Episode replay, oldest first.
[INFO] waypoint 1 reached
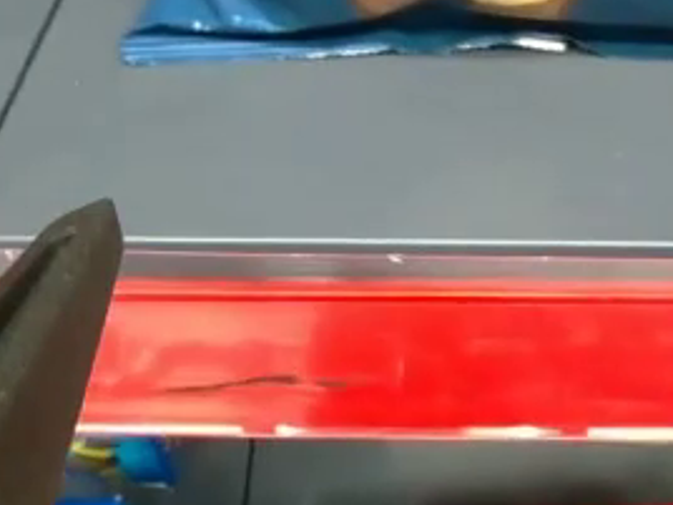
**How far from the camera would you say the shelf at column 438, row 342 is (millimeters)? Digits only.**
195

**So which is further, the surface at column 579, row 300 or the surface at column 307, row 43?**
surface at column 307, row 43

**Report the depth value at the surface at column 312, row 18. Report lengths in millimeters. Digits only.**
224

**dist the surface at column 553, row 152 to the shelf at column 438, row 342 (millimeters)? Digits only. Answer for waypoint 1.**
57

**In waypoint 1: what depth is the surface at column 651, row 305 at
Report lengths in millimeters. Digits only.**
186

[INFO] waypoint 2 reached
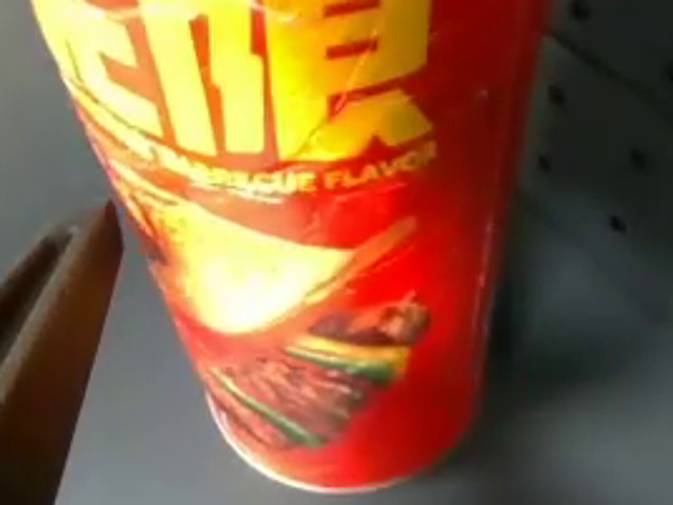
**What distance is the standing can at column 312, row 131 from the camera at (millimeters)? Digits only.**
93

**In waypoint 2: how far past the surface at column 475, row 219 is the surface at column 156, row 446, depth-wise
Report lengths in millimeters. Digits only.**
81

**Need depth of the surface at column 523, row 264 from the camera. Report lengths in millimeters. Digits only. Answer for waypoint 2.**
211

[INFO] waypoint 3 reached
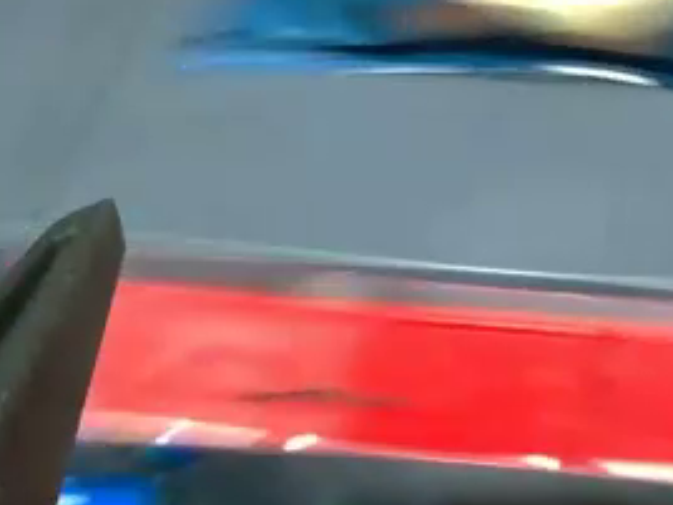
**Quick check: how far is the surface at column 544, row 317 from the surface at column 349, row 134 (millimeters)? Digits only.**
70

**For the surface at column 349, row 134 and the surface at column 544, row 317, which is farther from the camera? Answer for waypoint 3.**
surface at column 349, row 134

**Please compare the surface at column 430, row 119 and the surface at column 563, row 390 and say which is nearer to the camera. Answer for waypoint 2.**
surface at column 430, row 119

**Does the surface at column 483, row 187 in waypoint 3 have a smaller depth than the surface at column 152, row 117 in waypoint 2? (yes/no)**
no

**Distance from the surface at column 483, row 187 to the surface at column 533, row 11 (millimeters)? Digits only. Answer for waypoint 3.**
46

